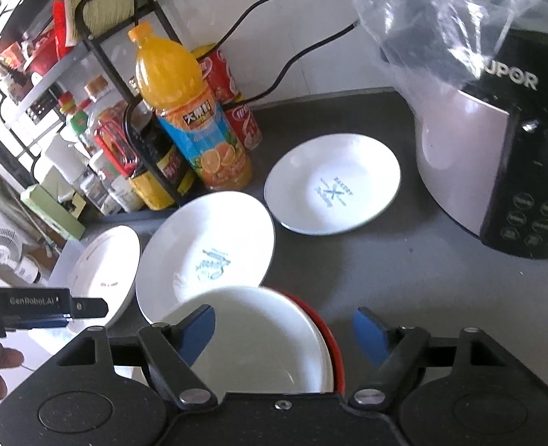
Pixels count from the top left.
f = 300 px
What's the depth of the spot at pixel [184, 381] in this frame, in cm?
About 5.9 centimetres from the camera.

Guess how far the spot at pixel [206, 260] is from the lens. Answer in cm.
The camera is 39.4 centimetres from the spot at pixel [206, 260].

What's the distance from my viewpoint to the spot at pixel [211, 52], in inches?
Approximately 15.4 inches.

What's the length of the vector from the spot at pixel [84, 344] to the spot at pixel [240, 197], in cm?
The distance is about 33.4 centimetres.

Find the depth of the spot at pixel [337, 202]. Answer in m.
The depth is 0.373 metres.

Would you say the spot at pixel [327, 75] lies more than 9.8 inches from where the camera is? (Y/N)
Y

